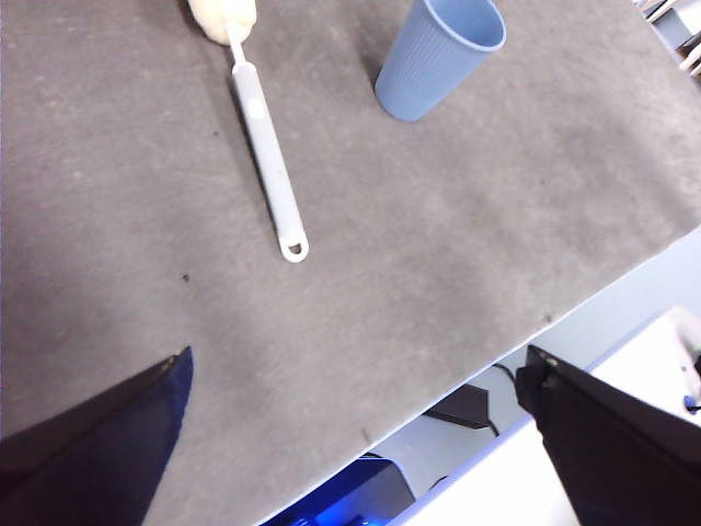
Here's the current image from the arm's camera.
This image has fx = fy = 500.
| the spot at (215, 259) depth from viewpoint (centimeters) | 33.2 |
| nearer the camera, the spot at (146, 352) or the spot at (329, 219) | spot at (146, 352) |
| distance from camera to the spot at (162, 292) (centimeters) | 30.8 |
